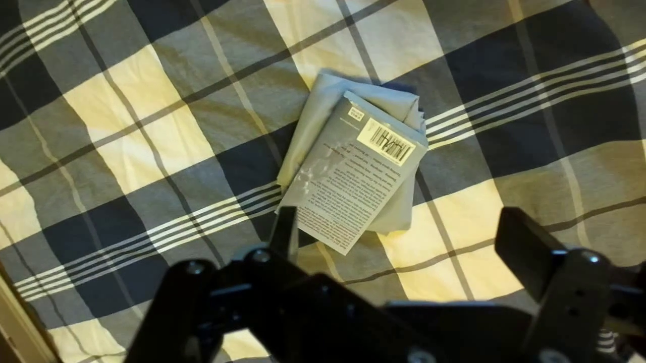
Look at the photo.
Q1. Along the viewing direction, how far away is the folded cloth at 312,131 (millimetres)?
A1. approx. 431 millimetres

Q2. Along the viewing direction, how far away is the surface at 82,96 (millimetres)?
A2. approx. 504 millimetres

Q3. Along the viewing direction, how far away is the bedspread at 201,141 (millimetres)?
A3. approx. 494 millimetres

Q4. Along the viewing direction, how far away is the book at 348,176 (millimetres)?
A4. approx. 422 millimetres

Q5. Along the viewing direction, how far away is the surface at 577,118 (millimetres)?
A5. approx. 404 millimetres

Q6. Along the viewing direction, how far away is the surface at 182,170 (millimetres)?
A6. approx. 511 millimetres

